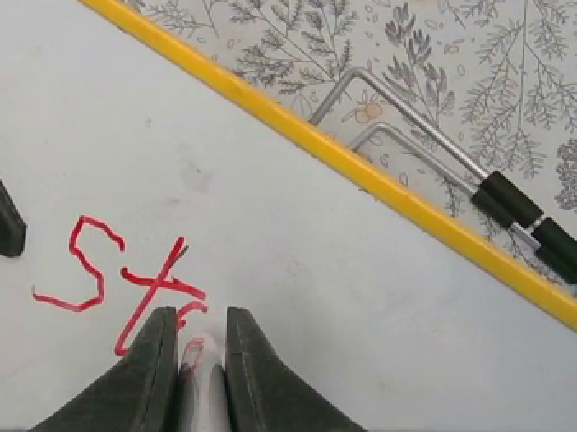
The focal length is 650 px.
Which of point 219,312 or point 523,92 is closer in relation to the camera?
point 219,312

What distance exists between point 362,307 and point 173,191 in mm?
65

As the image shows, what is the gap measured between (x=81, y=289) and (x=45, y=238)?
0.070 ft

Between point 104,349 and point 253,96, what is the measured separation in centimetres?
10.0

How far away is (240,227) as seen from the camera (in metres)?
0.19

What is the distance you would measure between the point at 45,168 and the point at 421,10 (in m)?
0.31

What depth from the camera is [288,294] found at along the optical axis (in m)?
0.19

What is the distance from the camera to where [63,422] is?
0.265 feet

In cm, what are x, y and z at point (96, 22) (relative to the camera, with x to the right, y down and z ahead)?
(-5.7, -5.8, 18.9)

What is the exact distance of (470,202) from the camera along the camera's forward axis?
15.25 inches

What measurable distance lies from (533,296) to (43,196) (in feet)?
0.49

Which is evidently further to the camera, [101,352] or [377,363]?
[101,352]

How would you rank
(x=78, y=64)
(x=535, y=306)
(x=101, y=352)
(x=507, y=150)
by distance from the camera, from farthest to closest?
(x=507, y=150) → (x=101, y=352) → (x=78, y=64) → (x=535, y=306)

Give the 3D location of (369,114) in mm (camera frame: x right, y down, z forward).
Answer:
(49, -63, 413)

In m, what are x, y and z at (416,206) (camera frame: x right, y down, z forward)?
(0.032, -0.002, 0.171)

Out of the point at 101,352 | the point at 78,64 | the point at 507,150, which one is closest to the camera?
the point at 78,64

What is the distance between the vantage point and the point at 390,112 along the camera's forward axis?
41.3cm

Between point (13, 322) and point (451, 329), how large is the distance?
0.495 feet

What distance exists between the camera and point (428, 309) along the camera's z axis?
17.6 cm

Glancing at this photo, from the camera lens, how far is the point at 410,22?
17.27 inches

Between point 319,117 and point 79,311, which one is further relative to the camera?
point 319,117

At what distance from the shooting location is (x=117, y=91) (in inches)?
7.55

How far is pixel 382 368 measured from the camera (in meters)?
0.18
